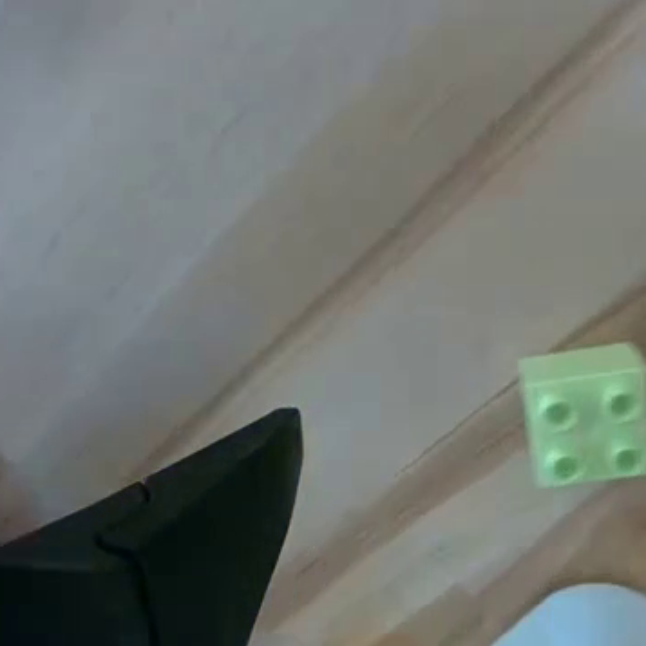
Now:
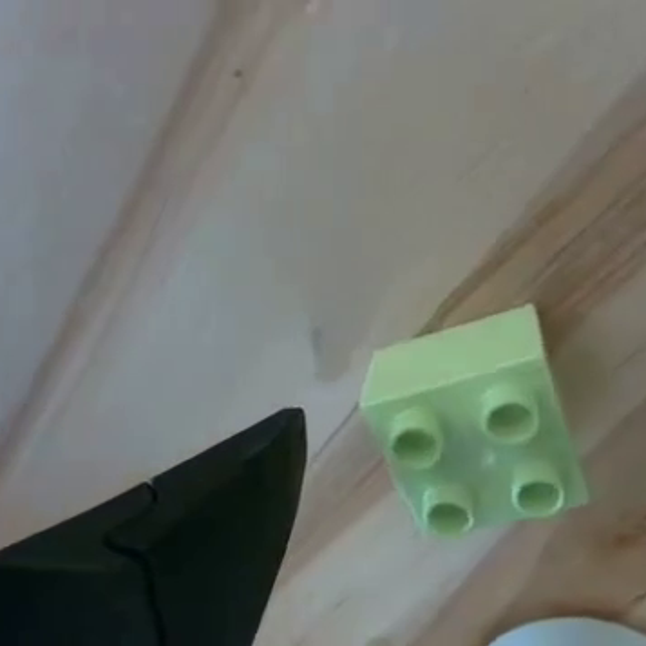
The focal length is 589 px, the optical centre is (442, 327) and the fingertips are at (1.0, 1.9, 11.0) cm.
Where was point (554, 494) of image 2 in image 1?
[635, 463]
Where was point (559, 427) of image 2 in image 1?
out of view
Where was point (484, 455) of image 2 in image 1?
[594, 428]
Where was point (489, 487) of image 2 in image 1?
[592, 453]
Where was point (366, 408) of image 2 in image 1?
[529, 387]
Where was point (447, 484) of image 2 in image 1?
[569, 445]
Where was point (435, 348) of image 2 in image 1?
[566, 359]
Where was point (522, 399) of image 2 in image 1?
[633, 392]
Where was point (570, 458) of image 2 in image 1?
out of view
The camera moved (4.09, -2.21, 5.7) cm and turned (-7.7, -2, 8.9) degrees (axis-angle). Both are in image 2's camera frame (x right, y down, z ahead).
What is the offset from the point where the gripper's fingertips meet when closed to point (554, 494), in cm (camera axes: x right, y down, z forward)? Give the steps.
Match in image 1: (635, 463)
Lens distortion: small
Without the rotation = (635, 463) rotated by (7.7, 2, -8.9) degrees = (667, 351)
Shift in y = 351 − 494 = -143 px
Pixels from centre = 351 − 327 = 24 px
Depth = (focal length × move down − pixels from centre × move ahead) ÷ shift = (589 × (-2.21) − 24 × 5.7) ÷ (-143) = (-1301.69 − 136.8) ÷ (-143) = -1438.49 ÷ (-143) = 10.1 cm
Right of the camera = (x − centre x) × depth ÷ focal length = (554 − 442) × 10.1 ÷ 589 = 1.9 cm
Down from the camera = (y − centre y) × depth ÷ focal length = (494 − 327) × 10.1 ÷ 589 = 2.9 cm
From the fingertips = (right, down, depth) − fingertips = (1.9, 2.9, 10.1) − (1.0, 1.9, 11.0) = (0.9, 1.0, -0.9) cm
Between the fingers? yes
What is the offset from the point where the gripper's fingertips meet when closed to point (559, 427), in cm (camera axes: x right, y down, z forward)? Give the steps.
Match in image 1: out of view, so can't triangulate
Estimated depth ≈ 9.4 cm
Right of the camera = (x − centre x) × depth ÷ focal length = (559 − 442) × 9.4 ÷ 589 = 1.9 cm
Down from the camera = (y − centre y) × depth ÷ focal length = (427 − 327) × 9.4 ÷ 589 = 1.6 cm
From the fingertips = (right, down, depth) − fingertips = (1.9, 1.6, 9.4) − (1.0, 1.9, 11.0) = (0.9, -0.3, -1.6) cm
Between the fingers? yes
